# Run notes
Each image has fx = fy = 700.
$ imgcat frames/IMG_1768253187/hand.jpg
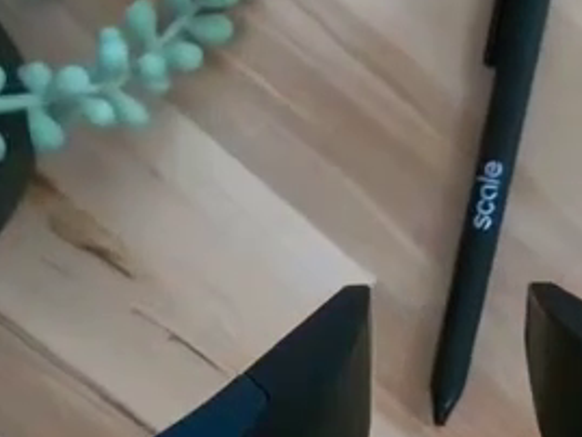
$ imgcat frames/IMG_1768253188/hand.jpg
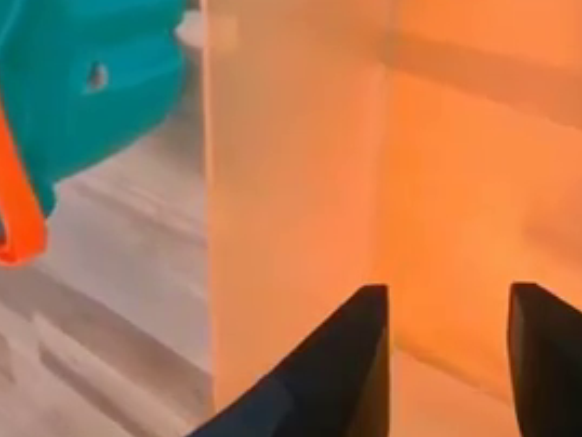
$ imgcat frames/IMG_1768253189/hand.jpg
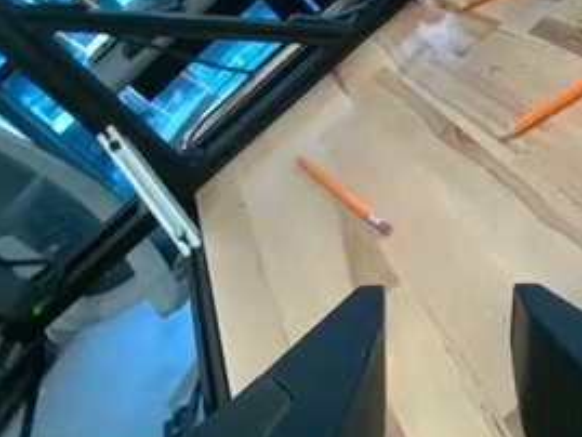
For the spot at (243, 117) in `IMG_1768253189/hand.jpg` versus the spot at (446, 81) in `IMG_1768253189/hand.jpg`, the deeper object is the spot at (243, 117) in `IMG_1768253189/hand.jpg`.
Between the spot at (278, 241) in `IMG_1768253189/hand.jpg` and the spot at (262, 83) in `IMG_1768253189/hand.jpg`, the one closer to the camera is the spot at (278, 241) in `IMG_1768253189/hand.jpg`.
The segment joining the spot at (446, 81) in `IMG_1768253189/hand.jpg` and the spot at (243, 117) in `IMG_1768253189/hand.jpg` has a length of 11 inches.
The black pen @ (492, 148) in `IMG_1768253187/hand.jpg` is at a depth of 7 inches.
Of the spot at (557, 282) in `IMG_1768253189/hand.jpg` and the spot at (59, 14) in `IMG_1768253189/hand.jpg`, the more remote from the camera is the spot at (59, 14) in `IMG_1768253189/hand.jpg`.
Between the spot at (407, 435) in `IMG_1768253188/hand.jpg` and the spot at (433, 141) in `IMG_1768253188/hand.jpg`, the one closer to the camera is the spot at (433, 141) in `IMG_1768253188/hand.jpg`.
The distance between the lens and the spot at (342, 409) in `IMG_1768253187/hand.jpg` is 3 inches.
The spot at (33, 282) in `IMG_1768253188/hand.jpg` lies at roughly 18 inches from the camera.
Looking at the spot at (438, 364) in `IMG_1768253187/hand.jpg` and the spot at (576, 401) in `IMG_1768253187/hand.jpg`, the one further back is the spot at (438, 364) in `IMG_1768253187/hand.jpg`.
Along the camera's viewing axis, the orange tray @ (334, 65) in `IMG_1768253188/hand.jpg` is 8 inches out.
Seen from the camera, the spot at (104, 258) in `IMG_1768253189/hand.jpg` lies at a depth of 31 inches.
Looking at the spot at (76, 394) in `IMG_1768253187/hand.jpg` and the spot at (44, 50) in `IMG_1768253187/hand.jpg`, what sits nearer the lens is the spot at (44, 50) in `IMG_1768253187/hand.jpg`.
